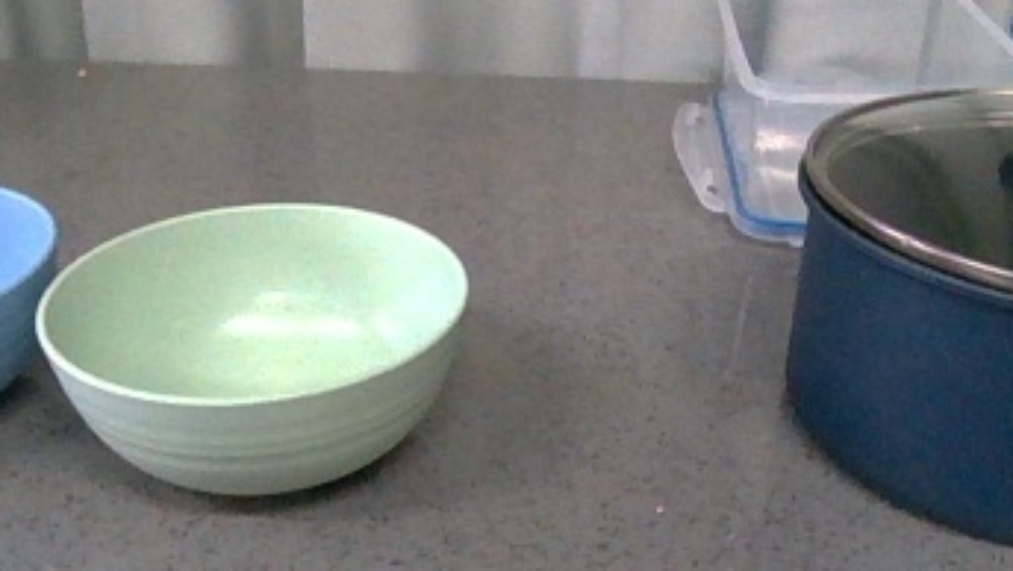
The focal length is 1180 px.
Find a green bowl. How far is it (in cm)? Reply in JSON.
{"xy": [248, 351], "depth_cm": 42.9}
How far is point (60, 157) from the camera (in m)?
0.633
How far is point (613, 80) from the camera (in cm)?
76.0
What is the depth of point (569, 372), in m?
0.442
